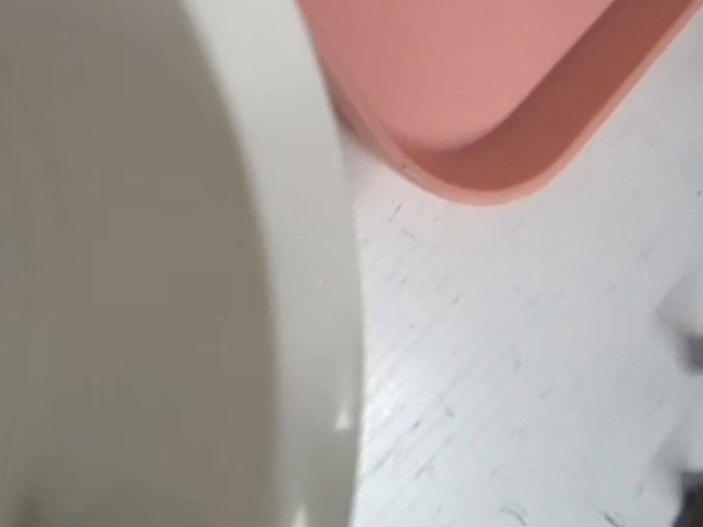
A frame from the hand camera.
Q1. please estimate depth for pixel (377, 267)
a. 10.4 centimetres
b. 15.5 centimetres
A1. b. 15.5 centimetres

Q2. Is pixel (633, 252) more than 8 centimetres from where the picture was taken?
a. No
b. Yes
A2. b. Yes

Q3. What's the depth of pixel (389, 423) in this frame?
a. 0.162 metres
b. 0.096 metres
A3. a. 0.162 metres

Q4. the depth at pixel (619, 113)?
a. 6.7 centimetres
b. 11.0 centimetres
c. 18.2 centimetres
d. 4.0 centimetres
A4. c. 18.2 centimetres

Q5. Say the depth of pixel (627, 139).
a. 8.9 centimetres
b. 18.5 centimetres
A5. b. 18.5 centimetres

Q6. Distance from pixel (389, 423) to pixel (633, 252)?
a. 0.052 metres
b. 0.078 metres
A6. b. 0.078 metres

